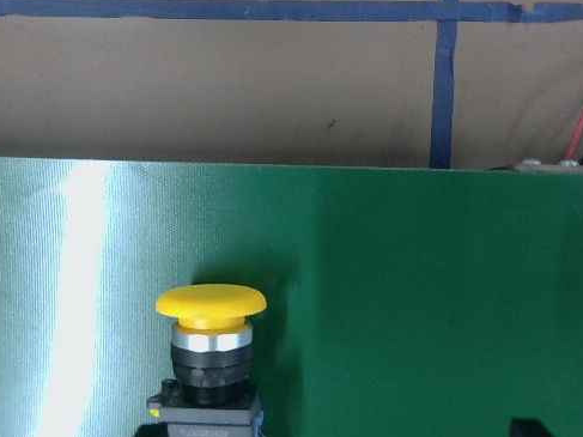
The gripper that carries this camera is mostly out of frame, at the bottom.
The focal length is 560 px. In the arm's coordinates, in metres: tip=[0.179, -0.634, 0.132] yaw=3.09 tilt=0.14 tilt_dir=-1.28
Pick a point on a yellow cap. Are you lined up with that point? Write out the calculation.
Yellow cap: pixel (208, 308)
Spot straight below the gripper: (332, 383)
Gap right in the picture: about -0.042 m
Gap up in the picture: about 0.034 m
Picture right, in the arm's axes = (cos(yaw), sin(yaw)) = (cos(3.09), sin(3.09)) = (-0.999, 0.052)
Picture up, in the arm's axes = (-sin(yaw), cos(yaw)) = (-0.052, -0.999)
Move = gap right * picture right + gap up * picture up = -0.042 * (-0.999, 0.052) + 0.034 * (-0.052, -0.999) = (0.040, -0.036) m
Goal = tip + move = (0.179, -0.634) + (0.040, -0.036) = (0.219, -0.670) m
Distance to move = sqrt(0.040^2 + (-0.036)^2) = 0.054 m
Lined up (within 0.02 m)? 0.054 >= 0.02, so no
